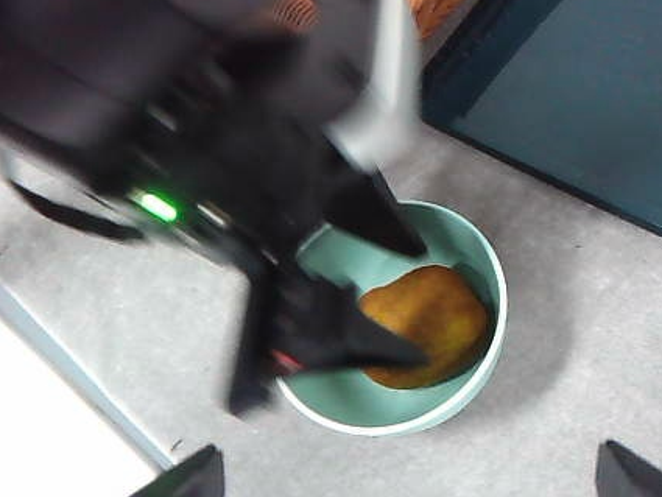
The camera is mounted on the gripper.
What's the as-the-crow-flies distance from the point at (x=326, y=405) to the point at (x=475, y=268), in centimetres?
9.9 centimetres.

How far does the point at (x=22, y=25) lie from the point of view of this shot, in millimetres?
187 millimetres.

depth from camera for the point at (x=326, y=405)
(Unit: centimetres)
33.2 centimetres.

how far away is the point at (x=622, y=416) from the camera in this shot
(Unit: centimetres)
31.6 centimetres.

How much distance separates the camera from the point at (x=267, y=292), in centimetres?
26.2 centimetres.

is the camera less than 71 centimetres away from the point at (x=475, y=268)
Yes.

